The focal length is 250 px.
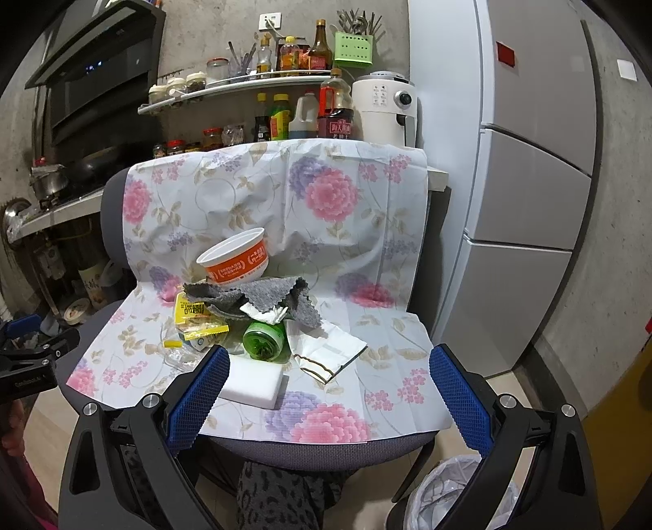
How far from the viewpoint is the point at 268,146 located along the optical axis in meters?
0.476

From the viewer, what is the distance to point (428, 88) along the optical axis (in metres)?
0.572

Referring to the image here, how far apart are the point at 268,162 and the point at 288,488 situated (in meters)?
0.577

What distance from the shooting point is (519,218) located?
0.464 metres

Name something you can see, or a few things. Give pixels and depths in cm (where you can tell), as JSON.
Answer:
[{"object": "white sponge block", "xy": [253, 381], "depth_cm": 32.8}, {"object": "fridge", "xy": [530, 184], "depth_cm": 41.6}, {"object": "orange-and-white paper bowl", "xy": [236, 259], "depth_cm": 40.1}, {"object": "green bottle", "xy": [264, 341], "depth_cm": 38.1}, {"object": "lined trash bin", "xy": [457, 493]}, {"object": "grey cloth", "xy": [269, 298], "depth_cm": 41.4}]

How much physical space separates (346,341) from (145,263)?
20.56 inches

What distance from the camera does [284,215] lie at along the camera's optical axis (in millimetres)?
501

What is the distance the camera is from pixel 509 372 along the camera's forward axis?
83.3cm

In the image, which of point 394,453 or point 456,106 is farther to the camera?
point 456,106

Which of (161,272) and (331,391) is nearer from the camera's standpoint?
(331,391)

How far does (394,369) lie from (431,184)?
0.445 m

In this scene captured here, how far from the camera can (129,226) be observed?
48.0cm

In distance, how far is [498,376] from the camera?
2.695 feet

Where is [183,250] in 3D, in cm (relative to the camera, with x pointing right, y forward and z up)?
(-32.6, 50.1, 6.0)

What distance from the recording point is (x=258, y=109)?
75.4 cm

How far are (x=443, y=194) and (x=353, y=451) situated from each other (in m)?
0.629

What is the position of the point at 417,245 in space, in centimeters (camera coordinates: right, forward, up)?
(19.0, 51.3, 6.8)

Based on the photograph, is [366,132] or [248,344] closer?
[248,344]
